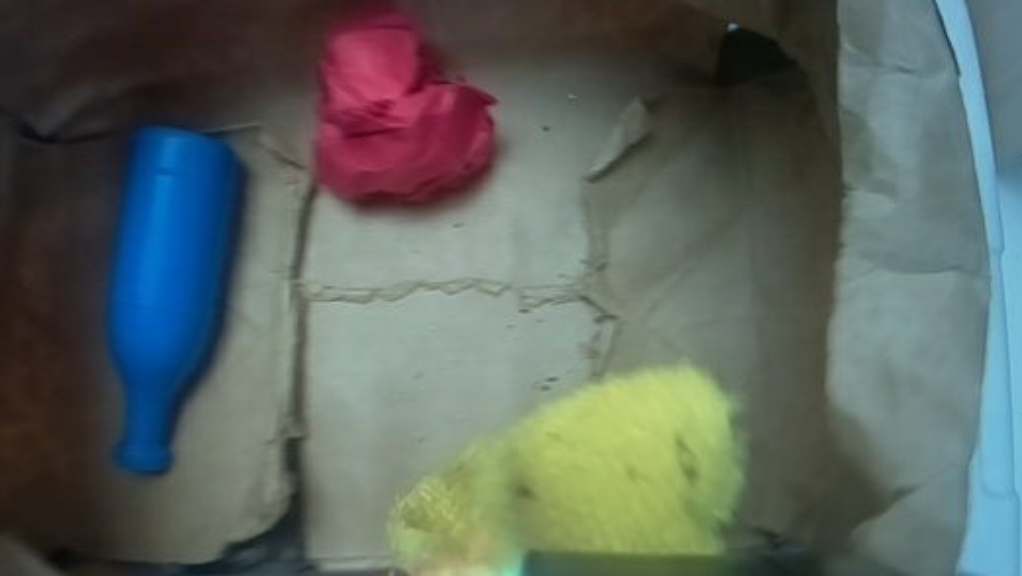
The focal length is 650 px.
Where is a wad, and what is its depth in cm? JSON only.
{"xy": [394, 100], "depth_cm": 17.5}
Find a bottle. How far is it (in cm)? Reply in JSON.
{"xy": [169, 287], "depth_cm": 20.8}
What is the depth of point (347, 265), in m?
0.219
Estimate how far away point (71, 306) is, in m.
0.221
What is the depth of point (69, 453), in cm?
22.0
